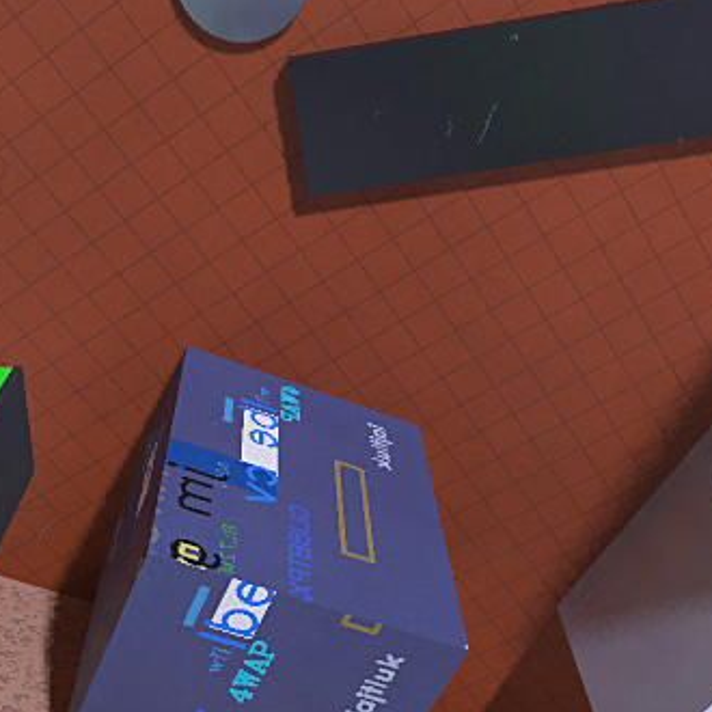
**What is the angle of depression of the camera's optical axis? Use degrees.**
61°

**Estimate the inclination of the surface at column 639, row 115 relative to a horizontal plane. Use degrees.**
0°

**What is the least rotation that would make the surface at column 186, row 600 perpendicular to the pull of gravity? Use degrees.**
0°

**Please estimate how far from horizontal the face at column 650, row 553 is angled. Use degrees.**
90°

